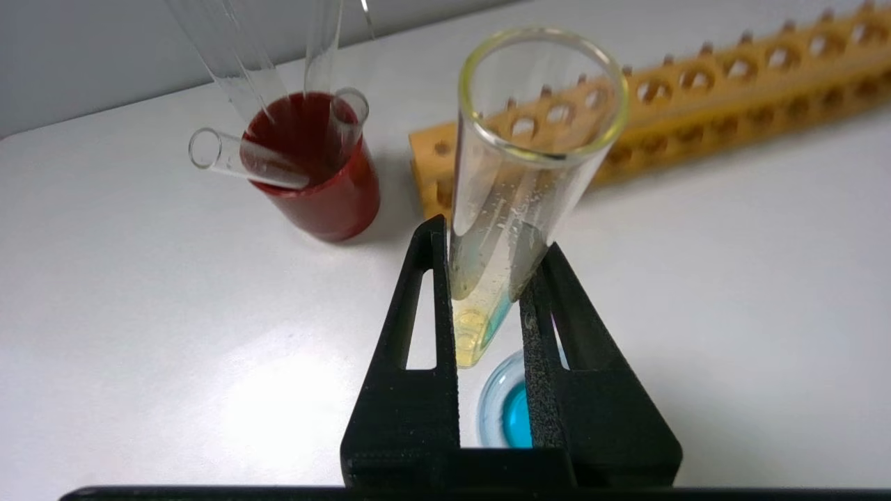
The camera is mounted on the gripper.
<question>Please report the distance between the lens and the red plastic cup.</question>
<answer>Relative to the camera, the red plastic cup sits at a depth of 305 mm.</answer>
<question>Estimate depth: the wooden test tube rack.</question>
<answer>The depth of the wooden test tube rack is 284 mm.</answer>
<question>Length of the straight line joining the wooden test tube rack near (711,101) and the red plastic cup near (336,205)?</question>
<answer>A string stretched from the wooden test tube rack near (711,101) to the red plastic cup near (336,205) would measure 253 mm.</answer>
